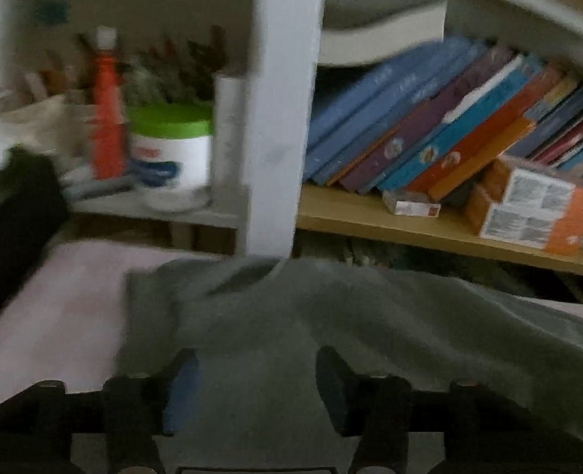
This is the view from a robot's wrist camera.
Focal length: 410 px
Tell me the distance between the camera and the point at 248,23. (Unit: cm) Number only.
51.1
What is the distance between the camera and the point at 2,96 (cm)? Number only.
43.4
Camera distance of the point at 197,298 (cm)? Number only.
27.2
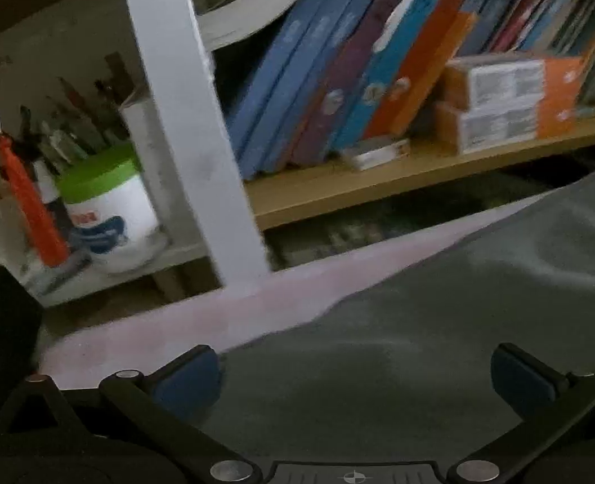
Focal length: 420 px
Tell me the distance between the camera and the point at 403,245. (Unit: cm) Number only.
32.7
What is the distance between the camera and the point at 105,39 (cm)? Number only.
45.9
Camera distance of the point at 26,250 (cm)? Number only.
41.3
